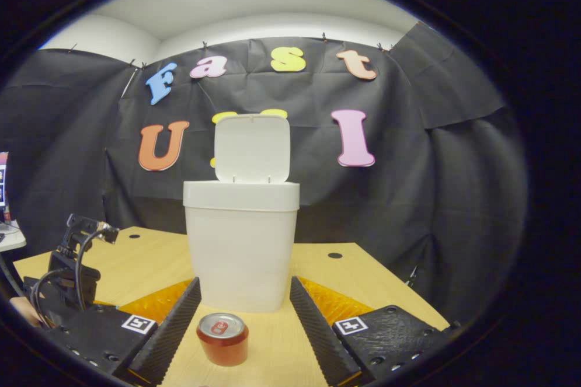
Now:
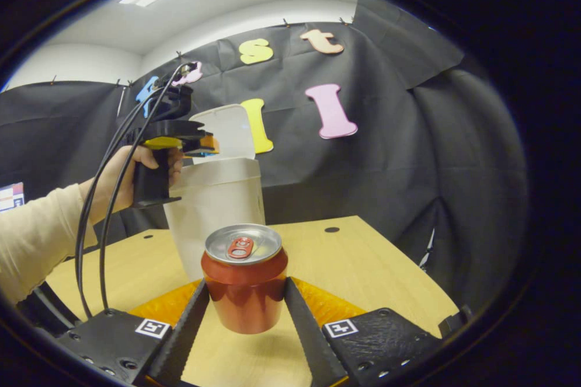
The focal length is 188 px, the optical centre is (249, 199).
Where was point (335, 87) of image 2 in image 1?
[361, 114]
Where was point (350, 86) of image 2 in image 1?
[375, 116]
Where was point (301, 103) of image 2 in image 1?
[324, 123]
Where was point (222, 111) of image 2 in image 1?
[260, 119]
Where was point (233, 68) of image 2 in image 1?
[261, 72]
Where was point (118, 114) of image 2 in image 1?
[123, 95]
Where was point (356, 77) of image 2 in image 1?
[382, 108]
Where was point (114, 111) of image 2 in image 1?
[120, 92]
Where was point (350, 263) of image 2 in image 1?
[359, 293]
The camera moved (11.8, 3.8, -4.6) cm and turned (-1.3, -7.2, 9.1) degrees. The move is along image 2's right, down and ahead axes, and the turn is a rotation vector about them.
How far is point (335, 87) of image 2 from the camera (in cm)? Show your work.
In image 1: (361, 114)
Lens distortion: too large to triangulate
Depth ~ 60.3 cm
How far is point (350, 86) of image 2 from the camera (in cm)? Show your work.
In image 1: (375, 116)
Lens distortion: too large to triangulate
Depth ~ 57.6 cm
